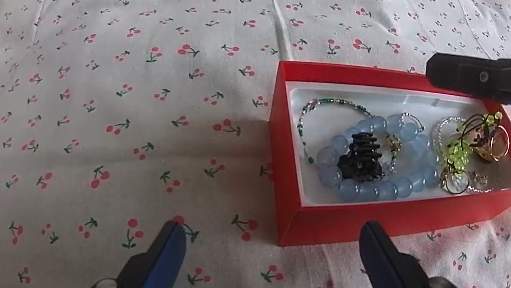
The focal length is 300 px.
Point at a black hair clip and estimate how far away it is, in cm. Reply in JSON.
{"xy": [363, 158], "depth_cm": 13.8}
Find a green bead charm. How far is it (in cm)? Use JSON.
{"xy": [459, 155], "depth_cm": 16.3}
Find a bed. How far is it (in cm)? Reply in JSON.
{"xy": [186, 39], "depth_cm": 23.9}
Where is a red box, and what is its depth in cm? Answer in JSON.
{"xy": [412, 216], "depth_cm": 14.2}
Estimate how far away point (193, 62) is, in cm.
22.6
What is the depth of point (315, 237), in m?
0.151
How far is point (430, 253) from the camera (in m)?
0.165
